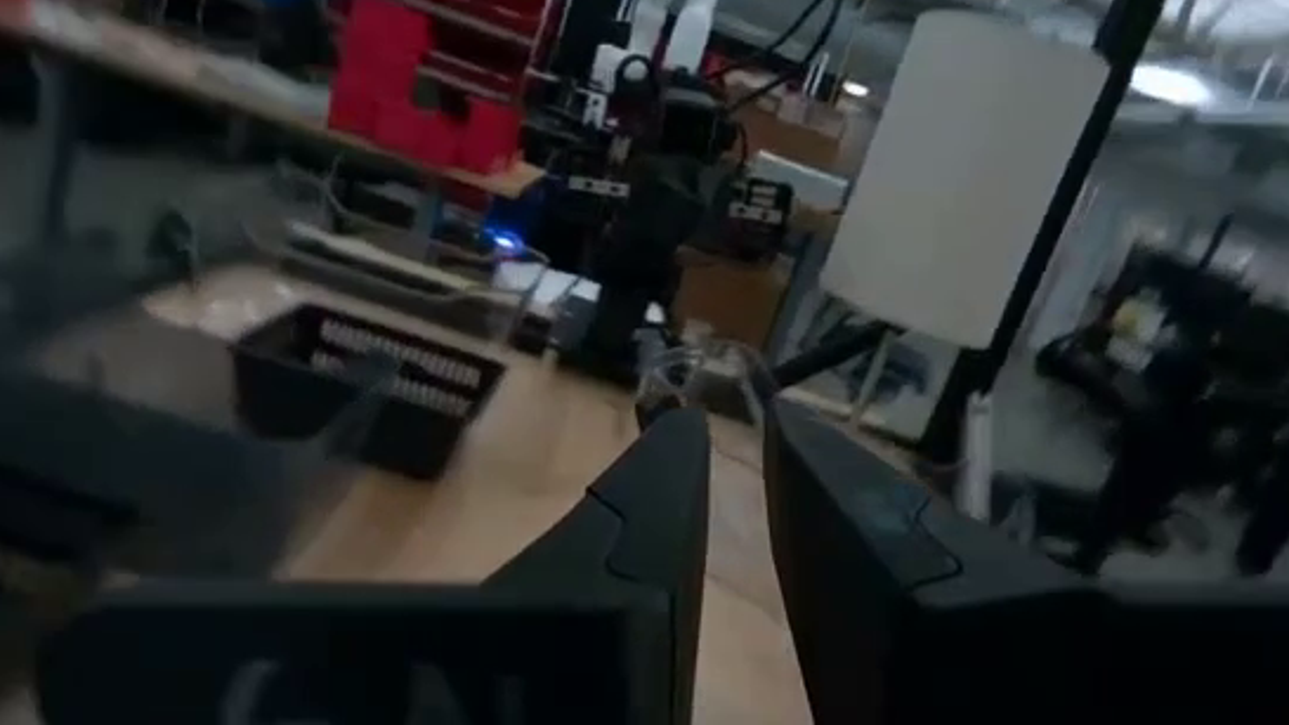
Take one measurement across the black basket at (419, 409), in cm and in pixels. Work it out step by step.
Actual size ≈ 14.1 cm
Edges: (234, 352), (467, 422)
Apparent size = √((467 - 234)² + (422 - 352)²) = 243 px
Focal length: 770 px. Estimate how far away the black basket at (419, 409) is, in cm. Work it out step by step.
Depth = focal length · actual size / apparent size = 770 · 14.1 / 243 = 44.7 cm
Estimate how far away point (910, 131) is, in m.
0.613
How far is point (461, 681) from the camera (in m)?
0.034
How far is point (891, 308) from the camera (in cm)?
62.2
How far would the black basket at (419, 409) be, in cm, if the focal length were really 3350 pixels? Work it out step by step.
Depth = focal length · actual size / apparent size = 3350 · 14.1 / 243 = 194.4 cm
